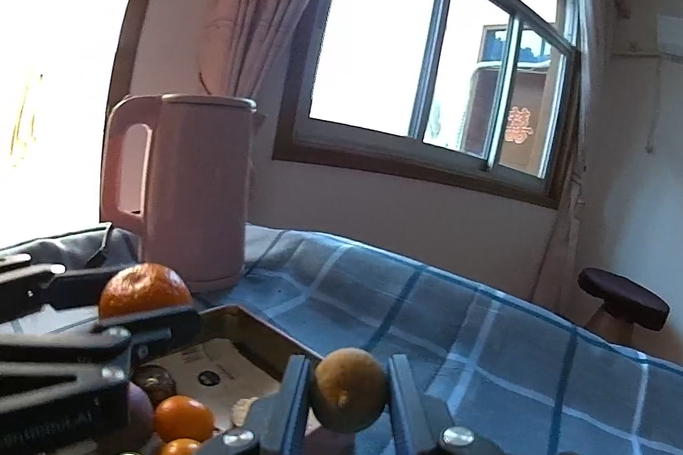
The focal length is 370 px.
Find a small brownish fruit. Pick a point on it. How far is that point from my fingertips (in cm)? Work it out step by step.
Where the fingertips would meet: at (347, 375), depth ≈ 12.9 cm
Small brownish fruit: at (348, 399), depth ≈ 10.6 cm
Forward = object depth - fingertip depth = 10.6 - 12.9 = -2.3 cm
Right of the fingertips ≈ 0.0 cm
Down from the fingertips ≈ 0.1 cm
Total distance = √(forward² + right² + down²) = √((-2.3)² + 0.0² + 0.1²) = 2.3 cm
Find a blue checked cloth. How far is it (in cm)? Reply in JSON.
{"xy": [538, 404], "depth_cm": 31.3}
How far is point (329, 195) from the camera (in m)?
1.32
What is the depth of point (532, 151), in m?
2.03
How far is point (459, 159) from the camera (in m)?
1.66
